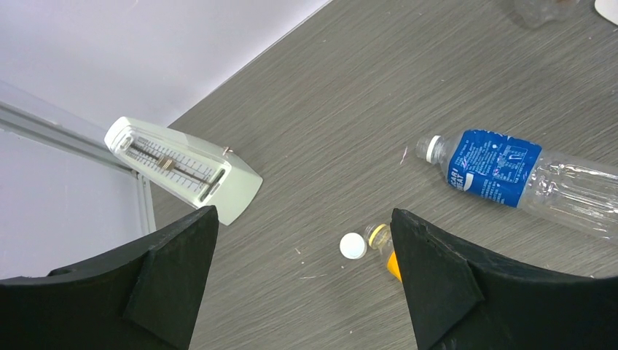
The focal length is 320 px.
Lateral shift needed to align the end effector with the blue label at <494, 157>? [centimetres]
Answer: Estimate: 18 centimetres right.
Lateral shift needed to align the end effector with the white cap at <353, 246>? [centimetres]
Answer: Estimate: 6 centimetres right.
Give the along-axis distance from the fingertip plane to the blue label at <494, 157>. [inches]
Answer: I'd say 5 inches.
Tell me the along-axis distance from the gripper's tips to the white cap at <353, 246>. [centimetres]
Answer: 9 centimetres.
